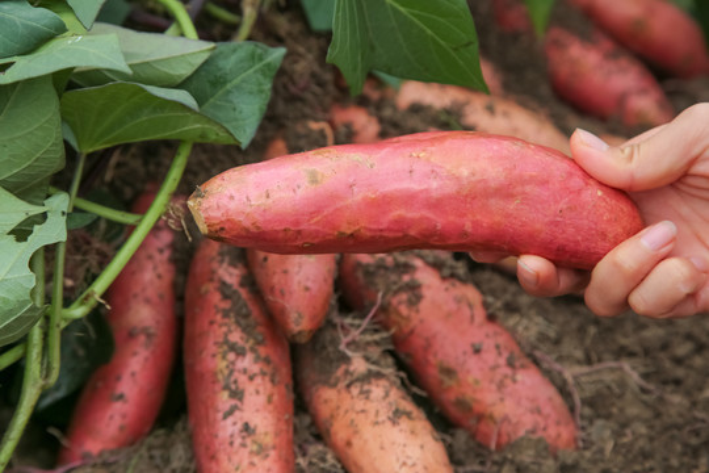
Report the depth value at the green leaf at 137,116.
53.9 cm
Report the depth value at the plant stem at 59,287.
53.3 cm
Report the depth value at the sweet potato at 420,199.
50.9 cm
